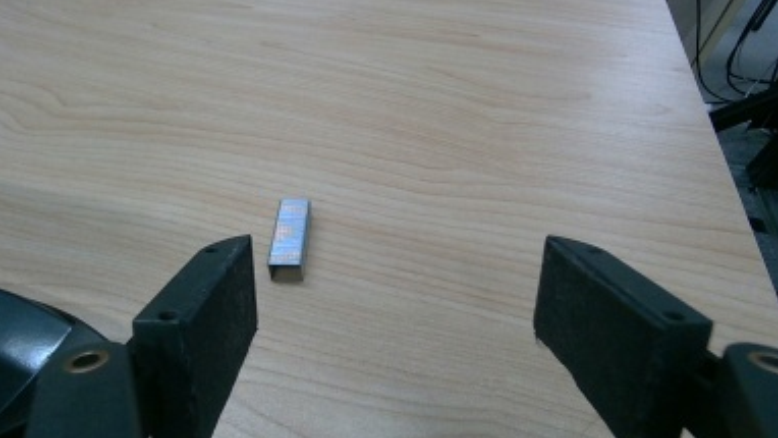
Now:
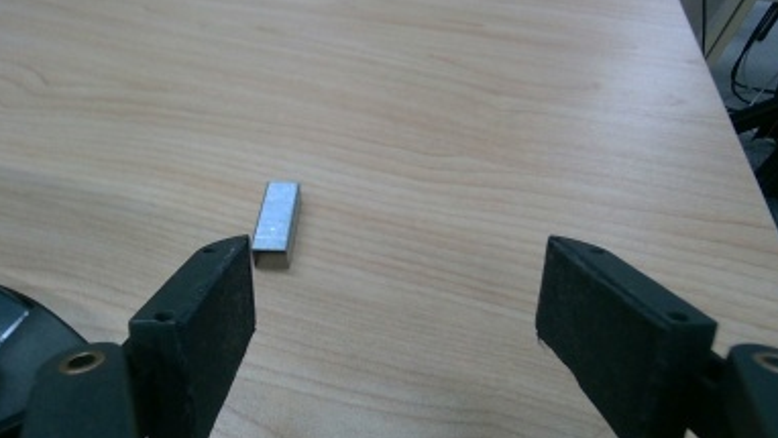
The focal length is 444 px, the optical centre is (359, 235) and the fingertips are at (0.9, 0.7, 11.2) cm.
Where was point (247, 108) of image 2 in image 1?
[256, 126]
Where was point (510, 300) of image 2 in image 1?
[507, 307]
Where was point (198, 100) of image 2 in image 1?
[209, 118]
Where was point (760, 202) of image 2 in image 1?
[738, 208]
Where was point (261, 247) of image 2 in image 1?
[277, 262]
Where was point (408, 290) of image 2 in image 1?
[413, 299]
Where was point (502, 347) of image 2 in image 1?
[499, 350]
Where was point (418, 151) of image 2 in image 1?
[419, 165]
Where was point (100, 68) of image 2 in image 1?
[114, 87]
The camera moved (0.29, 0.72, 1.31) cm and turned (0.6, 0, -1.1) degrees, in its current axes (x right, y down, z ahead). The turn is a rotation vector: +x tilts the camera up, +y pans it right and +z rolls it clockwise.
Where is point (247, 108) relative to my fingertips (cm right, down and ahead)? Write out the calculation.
Match in image 1: (256, 126)
Lens distortion: small
Without the rotation = (256, 126) rotated by (-0.6, 0, 1.1) degrees = (258, 129)
Disparity in y = 129 - 108 = 21 px
Pixels from centre = 129 - 235 = -106 px
Depth = (focal length * move down - pixels from centre * move ahead) / disparity = (444 * 0.72 - (-106) * 1.31) / 21 = (319.68 - (-138.86)) / 21 = 458.54 / 21 = 21.8 cm
Right of the camera = (x - centre x) * depth / focal length = (247 - 359) * 21.8 / 444 = -5.5 cm
Down from the camera = (y - centre y) * depth / focal length = (108 - 235) * 21.8 / 444 = -6.2 cm
From the fingertips = (right, down, depth) - fingertips = (-5.5, -6.2, 21.8) - (0.9, 0.7, 11.2) = (-6.4, -6.9, 10.6) cm
Would the fingertips close on that exact spot? no
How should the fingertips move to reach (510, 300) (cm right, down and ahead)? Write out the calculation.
Match in image 1: (507, 307)
Lens distortion: small
Without the rotation = (507, 307) rotated by (-0.6, 0, 1.1) degrees = (506, 315)
Disparity in y = 315 - 300 = 15 px
Pixels from centre = 315 - 235 = 80 px
Depth = (focal length * move down - pixels from centre * move ahead) / disparity = (444 * 0.72 - 80 * 1.31) / 15 = (319.68 - 104.8) / 15 = 214.88 / 15 = 14.3 cm
Right of the camera = (x - centre x) * depth / focal length = (510 - 359) * 14.3 / 444 = 4.9 cm
Down from the camera = (y - centre y) * depth / focal length = (300 - 235) * 14.3 / 444 = 2.1 cm
From the fingertips = (right, down, depth) - fingertips = (4.9, 2.1, 14.3) - (0.9, 0.7, 11.2) = (4.0, 1.4, 3.1) cm
Would the fingertips close on that exact spot? no
